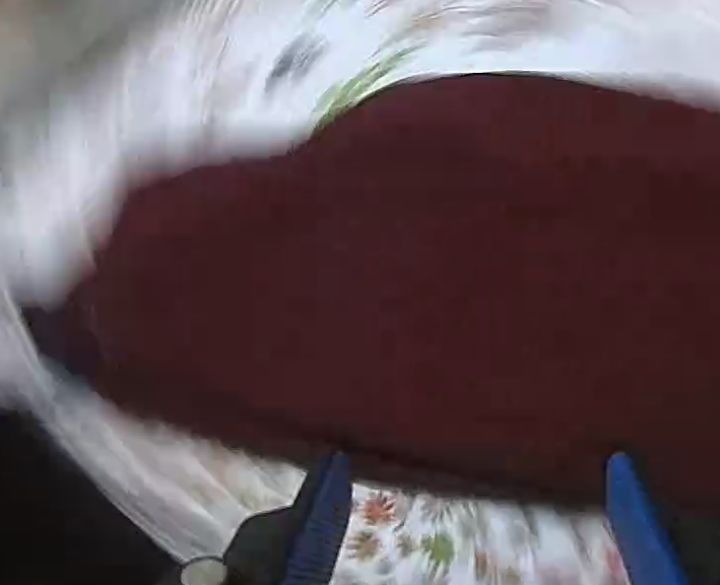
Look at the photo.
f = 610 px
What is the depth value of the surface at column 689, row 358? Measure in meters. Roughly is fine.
0.17 m
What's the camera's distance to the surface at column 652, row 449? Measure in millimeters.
165 mm
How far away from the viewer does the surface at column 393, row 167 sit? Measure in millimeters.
312 mm
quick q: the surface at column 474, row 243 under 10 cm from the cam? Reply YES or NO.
NO
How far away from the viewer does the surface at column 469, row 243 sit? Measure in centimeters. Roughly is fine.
25 cm
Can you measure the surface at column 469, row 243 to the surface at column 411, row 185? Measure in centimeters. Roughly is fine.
6 cm
